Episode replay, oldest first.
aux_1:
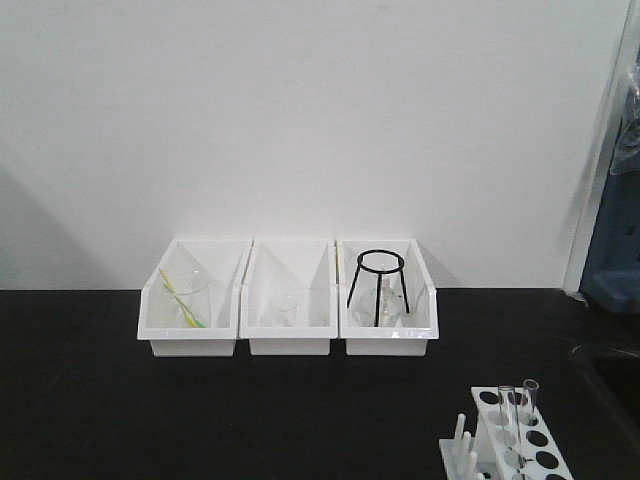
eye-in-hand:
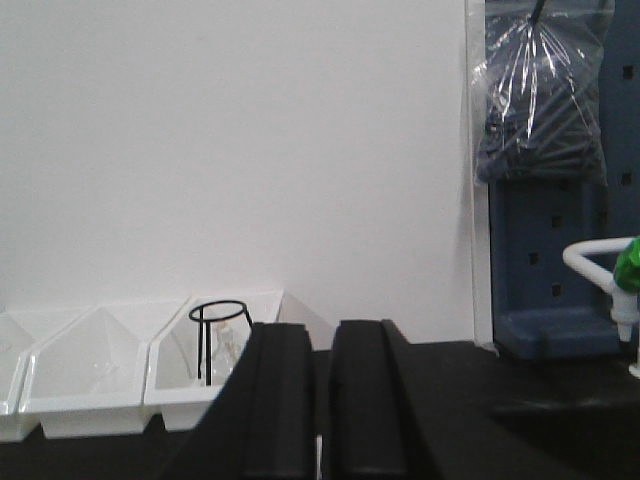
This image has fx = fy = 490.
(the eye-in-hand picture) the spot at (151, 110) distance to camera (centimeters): 78.4
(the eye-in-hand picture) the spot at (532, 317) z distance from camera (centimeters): 77.8
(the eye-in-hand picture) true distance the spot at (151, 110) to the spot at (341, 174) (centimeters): 31.5
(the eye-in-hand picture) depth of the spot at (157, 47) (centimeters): 76.7
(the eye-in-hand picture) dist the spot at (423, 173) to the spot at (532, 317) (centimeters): 28.0
